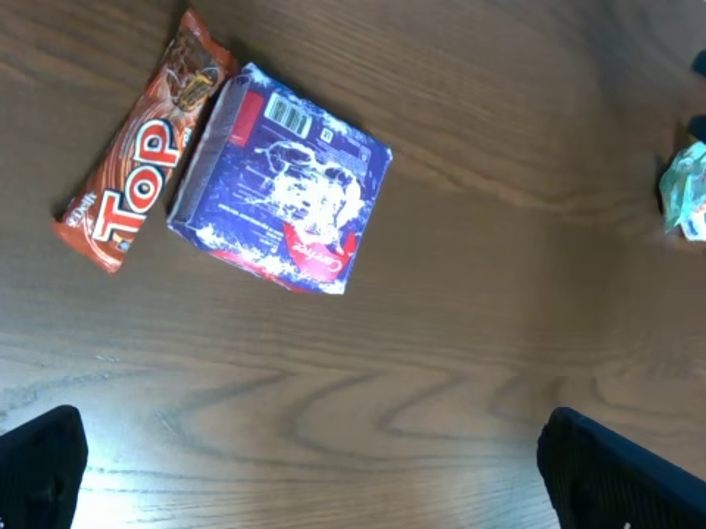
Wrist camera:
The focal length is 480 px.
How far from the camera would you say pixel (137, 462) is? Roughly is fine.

33cm

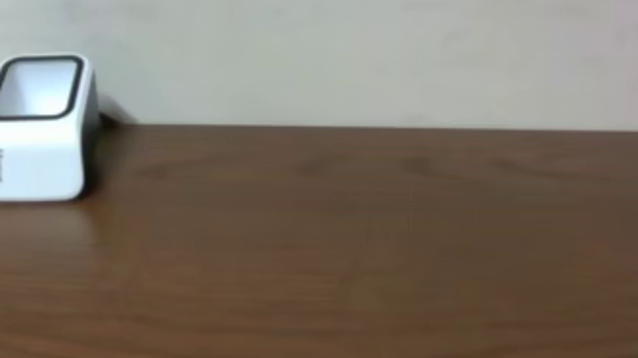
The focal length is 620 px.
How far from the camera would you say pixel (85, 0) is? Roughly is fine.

55cm

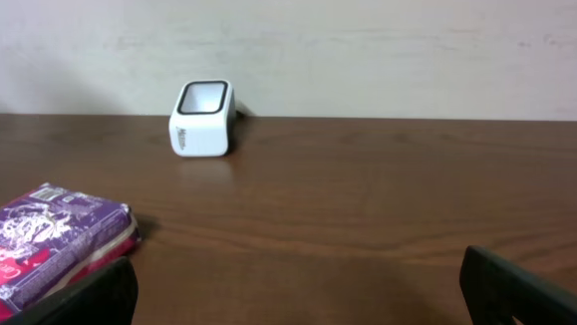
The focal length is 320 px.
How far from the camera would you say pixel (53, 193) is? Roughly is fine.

34cm

